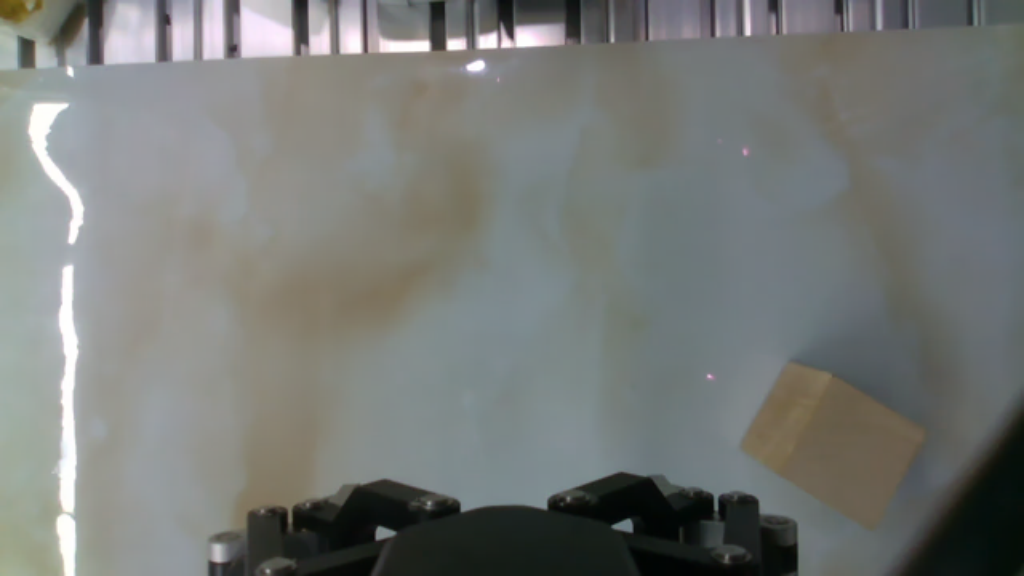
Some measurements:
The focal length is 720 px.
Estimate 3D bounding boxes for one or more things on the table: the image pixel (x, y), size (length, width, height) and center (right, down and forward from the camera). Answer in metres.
tan wooden block: [840, 445]; [0.061, 0.057, 0.062]; [0.168, 0.081, 0.394] m

